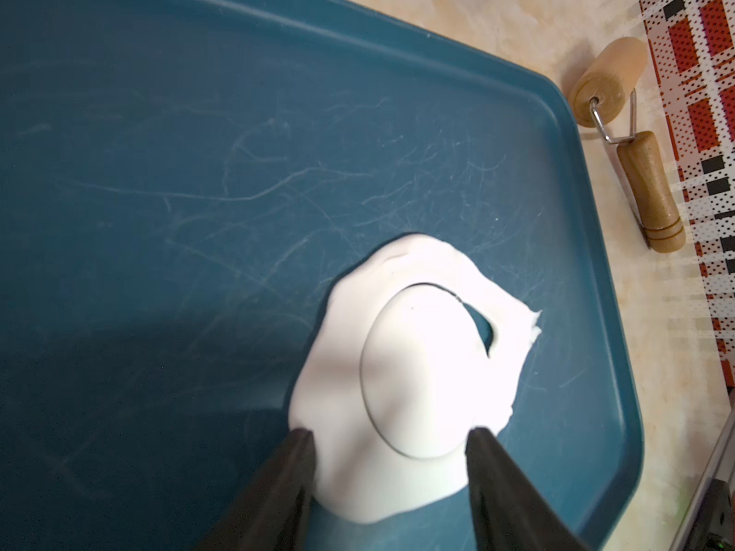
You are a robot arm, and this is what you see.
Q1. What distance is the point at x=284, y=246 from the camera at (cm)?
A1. 10.4

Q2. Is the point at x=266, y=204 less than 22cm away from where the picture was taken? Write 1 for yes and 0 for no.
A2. 1

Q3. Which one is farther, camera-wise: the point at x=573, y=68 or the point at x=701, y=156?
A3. point at x=701, y=156

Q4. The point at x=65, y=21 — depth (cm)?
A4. 8.5

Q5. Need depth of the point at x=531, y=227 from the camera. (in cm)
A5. 18.0

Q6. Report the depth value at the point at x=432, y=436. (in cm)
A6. 11.8

